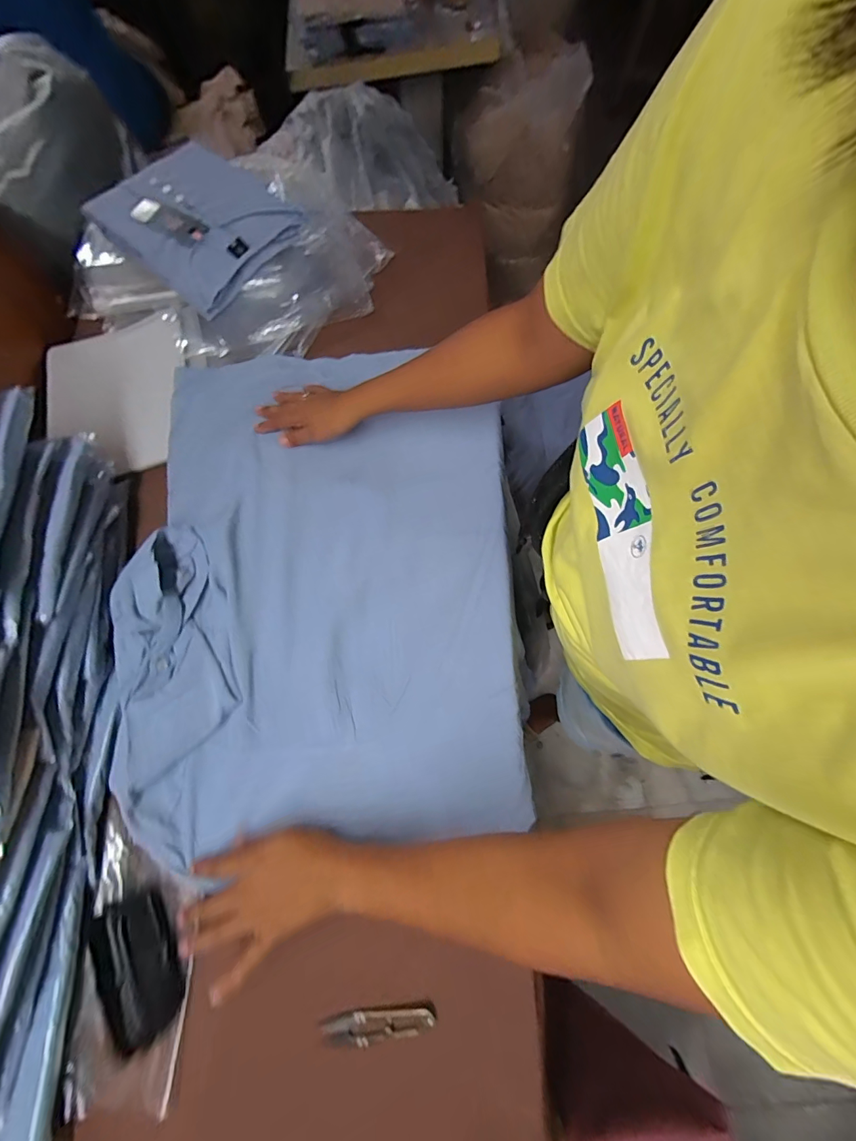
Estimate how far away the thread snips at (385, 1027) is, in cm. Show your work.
Edge pixels: (320, 1034), (436, 1014)
Physical span ≈ 10.5 cm
Apparent span = √((436 − 320)² + (1034 − 1014)²) = 118 px
Focal length ≈ 410 px
Depth = focal length × physical span / apparent span = 410 × 10.5 / 118 = 36.5 cm
